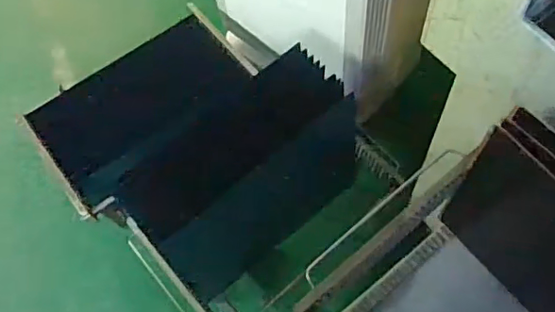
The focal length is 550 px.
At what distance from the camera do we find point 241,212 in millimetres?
1530

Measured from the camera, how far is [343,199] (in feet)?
4.917

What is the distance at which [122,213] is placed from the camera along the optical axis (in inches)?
63.55

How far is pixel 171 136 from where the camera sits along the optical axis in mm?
1612

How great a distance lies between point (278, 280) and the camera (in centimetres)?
149.7

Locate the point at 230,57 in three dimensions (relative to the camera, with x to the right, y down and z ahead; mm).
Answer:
(-132, -279, 1562)

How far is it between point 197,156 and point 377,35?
608 millimetres

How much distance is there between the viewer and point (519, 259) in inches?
40.16

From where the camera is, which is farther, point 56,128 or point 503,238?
point 56,128

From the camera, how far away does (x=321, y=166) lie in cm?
144.8

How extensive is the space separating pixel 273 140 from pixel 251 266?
0.354 meters

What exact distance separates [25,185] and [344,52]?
44.85 inches

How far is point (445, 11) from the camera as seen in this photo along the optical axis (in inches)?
32.16

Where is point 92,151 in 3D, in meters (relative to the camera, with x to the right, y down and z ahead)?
(-0.537, -0.014, 1.633)

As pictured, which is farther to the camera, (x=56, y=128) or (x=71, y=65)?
(x=71, y=65)

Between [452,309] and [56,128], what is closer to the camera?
[452,309]

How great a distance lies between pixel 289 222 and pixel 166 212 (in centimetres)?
36.1

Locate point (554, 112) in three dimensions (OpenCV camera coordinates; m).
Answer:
(0.378, -0.059, 0.723)

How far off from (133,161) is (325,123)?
1.932 feet

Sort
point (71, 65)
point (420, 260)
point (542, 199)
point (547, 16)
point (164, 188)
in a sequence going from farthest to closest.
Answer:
point (71, 65) > point (164, 188) > point (420, 260) > point (542, 199) > point (547, 16)

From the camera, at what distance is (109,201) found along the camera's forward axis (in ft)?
5.300

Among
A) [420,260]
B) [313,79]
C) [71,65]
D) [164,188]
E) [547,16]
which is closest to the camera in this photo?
[547,16]

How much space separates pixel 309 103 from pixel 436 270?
0.575 metres
